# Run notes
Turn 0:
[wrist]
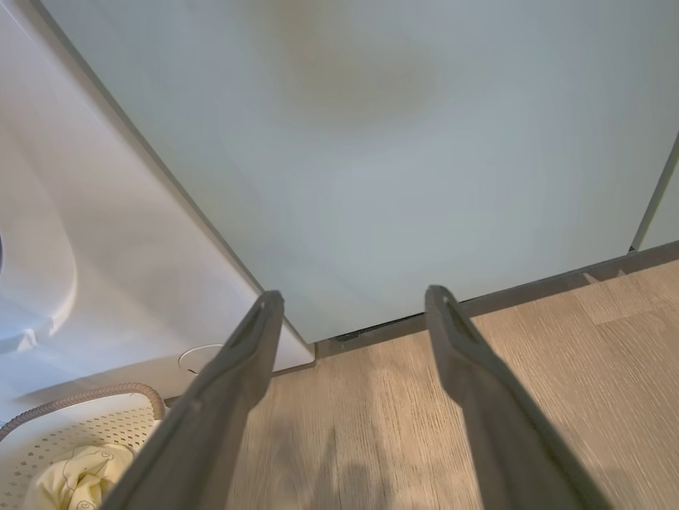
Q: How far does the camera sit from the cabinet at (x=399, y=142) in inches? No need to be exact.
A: Approximately 10 inches.
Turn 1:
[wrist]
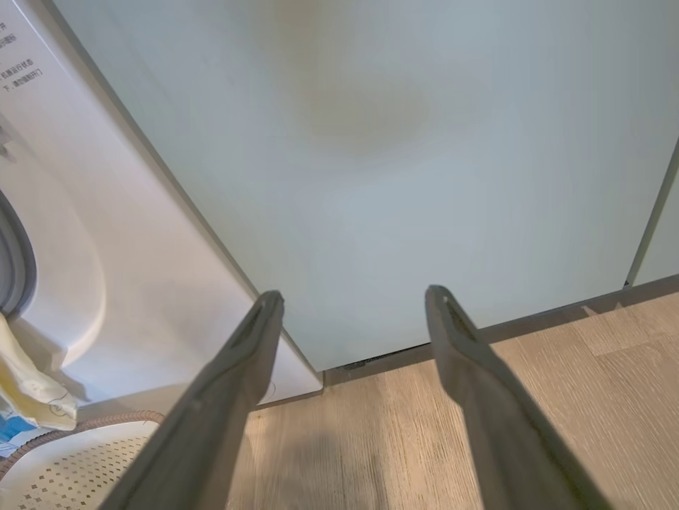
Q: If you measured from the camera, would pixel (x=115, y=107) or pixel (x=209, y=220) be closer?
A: Should be pixel (x=115, y=107).
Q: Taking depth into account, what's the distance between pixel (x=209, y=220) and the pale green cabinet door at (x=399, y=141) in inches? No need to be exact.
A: My estimate is 7 inches.
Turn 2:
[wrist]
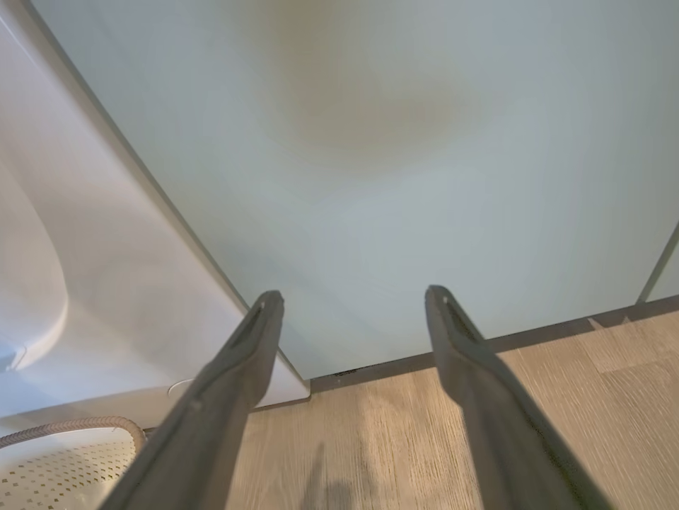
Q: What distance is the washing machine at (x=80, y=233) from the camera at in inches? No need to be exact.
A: Roughly 10 inches from the viewpoint.
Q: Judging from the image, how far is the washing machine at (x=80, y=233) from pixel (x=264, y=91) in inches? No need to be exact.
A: About 7 inches.
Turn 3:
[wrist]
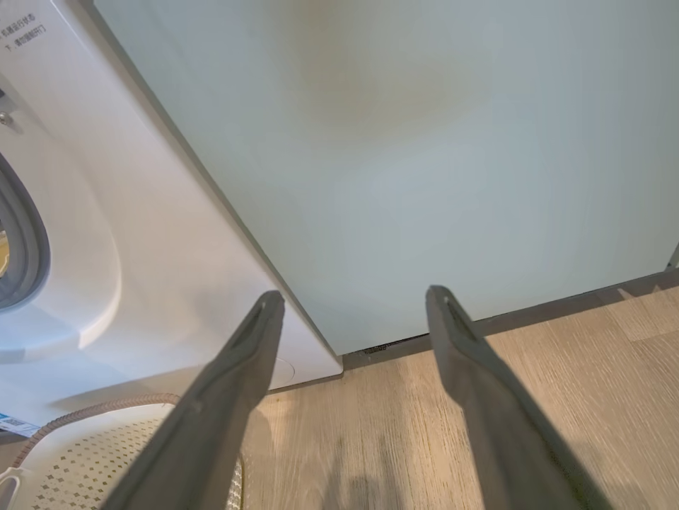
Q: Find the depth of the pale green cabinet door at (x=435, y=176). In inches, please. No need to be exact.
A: It's roughly 11 inches from the lens.
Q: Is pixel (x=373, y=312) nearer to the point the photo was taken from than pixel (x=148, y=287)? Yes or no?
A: no
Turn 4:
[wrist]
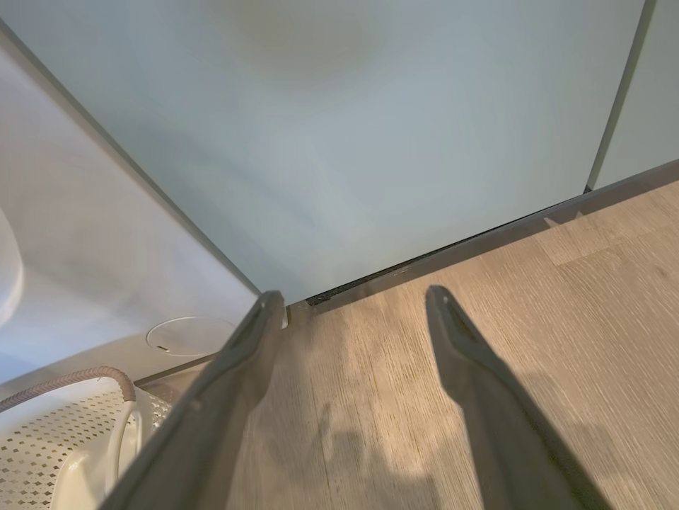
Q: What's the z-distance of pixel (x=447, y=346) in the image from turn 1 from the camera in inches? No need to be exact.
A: Estimated at 3 inches.
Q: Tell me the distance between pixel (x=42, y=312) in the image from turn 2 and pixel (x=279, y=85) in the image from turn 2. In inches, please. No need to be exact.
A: roughly 13 inches
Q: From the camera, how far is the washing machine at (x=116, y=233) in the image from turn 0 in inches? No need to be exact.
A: Looks like 12 inches.
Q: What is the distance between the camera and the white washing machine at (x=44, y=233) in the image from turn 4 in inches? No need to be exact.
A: The depth is 11 inches.
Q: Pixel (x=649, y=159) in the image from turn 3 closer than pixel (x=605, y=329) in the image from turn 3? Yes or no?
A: yes
